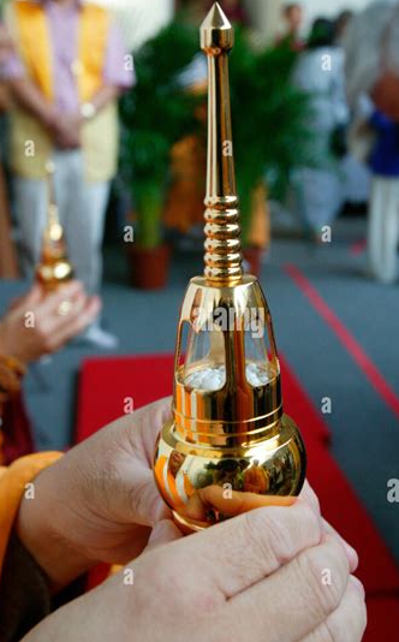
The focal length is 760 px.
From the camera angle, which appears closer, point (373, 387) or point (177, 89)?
point (373, 387)

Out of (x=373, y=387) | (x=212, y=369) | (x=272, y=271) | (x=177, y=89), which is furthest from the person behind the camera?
(x=272, y=271)

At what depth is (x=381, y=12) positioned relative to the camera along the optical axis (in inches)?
92.6

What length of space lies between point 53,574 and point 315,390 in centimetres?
143

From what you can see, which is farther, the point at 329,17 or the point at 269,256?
the point at 329,17

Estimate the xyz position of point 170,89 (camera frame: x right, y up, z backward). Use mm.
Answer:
(-107, 849, -2822)

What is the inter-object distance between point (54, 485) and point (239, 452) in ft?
0.55

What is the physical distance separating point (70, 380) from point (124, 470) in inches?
67.0

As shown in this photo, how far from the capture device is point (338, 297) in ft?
10.2

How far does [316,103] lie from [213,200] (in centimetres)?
367

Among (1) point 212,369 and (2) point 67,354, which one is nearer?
(1) point 212,369

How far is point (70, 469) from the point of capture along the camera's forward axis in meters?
0.41

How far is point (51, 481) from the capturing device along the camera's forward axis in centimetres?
43

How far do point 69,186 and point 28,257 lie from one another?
433mm

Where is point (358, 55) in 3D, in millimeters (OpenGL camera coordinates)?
(558, 927, -2666)

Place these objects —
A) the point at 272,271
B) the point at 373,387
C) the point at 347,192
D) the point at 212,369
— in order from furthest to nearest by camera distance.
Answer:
the point at 347,192 > the point at 272,271 > the point at 373,387 > the point at 212,369

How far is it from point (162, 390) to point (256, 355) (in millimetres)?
213

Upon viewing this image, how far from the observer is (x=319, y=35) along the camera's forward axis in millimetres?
3722

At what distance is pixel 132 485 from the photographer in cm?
38

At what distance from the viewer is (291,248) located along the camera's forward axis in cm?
395

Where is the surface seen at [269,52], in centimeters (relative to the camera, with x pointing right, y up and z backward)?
(27, 103, -294)

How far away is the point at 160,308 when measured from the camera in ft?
8.79

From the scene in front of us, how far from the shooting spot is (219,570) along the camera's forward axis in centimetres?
30
